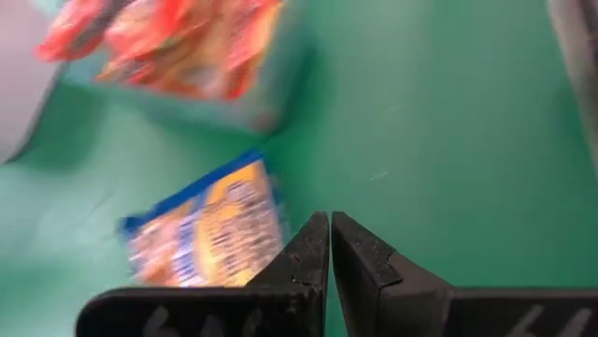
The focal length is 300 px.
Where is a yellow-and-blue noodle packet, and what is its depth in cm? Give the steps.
Location: (206, 240)
Opposite edges: (137, 277), (280, 200)
Size in the image = √((280 − 137)² + (277 − 200)²) = 162 px
Physical size ≈ 11.6 cm
Depth = focal length × physical size ÷ size in the image = 300 × 11.6 ÷ 162 = 21.5 cm
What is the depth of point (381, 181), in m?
0.213
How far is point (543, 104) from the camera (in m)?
0.199
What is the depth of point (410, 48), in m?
0.242
